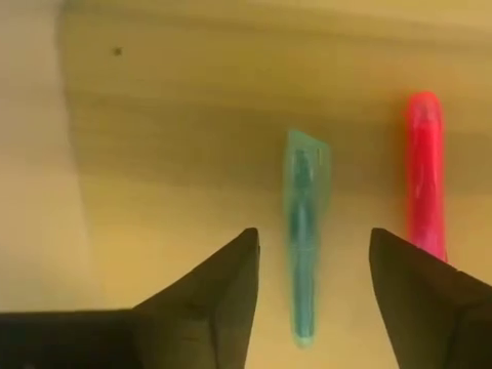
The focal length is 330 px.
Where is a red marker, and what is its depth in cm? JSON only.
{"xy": [425, 223], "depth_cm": 11.5}
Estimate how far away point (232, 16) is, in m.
0.094
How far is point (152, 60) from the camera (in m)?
0.099
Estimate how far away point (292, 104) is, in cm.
10.4
